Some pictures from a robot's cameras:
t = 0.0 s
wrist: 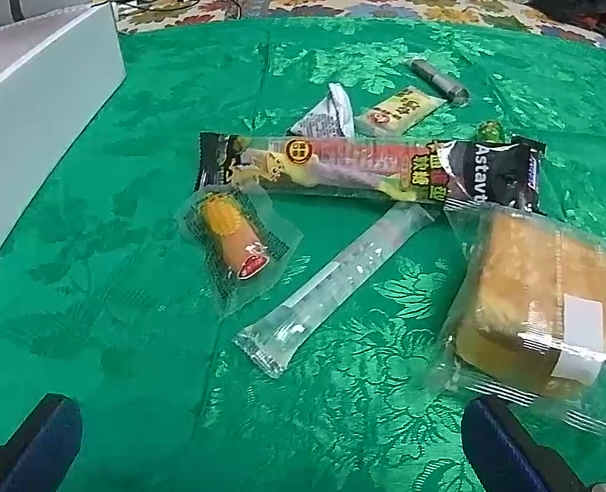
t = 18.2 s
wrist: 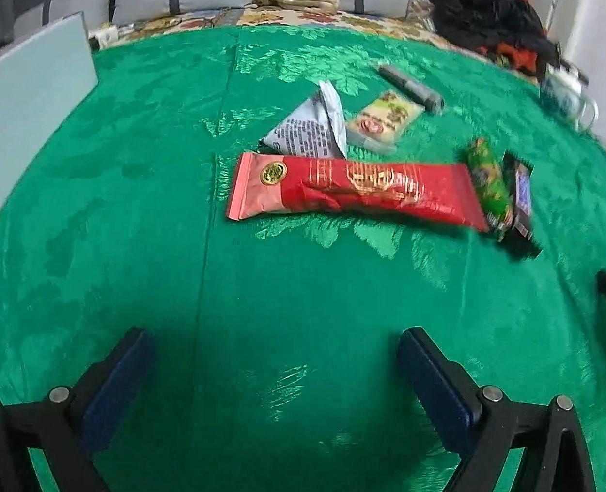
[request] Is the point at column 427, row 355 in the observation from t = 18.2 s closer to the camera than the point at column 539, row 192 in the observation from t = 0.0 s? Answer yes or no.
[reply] yes
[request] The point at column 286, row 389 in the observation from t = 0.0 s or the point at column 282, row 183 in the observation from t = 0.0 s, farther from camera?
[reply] the point at column 282, row 183 in the observation from t = 0.0 s
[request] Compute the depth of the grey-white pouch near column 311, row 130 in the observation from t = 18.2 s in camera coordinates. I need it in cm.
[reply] approximately 16 centimeters
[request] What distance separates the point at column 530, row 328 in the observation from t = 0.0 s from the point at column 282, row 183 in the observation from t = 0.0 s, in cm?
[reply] approximately 18 centimeters
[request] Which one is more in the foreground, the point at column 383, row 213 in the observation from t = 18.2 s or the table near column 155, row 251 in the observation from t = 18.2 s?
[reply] the table near column 155, row 251 in the observation from t = 18.2 s
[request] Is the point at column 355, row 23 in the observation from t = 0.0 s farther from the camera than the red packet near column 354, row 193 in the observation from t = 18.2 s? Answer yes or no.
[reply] yes
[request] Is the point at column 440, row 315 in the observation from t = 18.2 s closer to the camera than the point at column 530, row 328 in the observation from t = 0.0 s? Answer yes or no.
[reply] yes
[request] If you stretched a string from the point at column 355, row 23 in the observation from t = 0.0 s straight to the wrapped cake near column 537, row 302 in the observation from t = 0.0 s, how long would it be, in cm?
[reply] approximately 55 centimeters
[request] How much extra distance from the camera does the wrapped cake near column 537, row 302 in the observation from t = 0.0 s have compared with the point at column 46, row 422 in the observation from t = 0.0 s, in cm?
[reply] approximately 10 centimeters
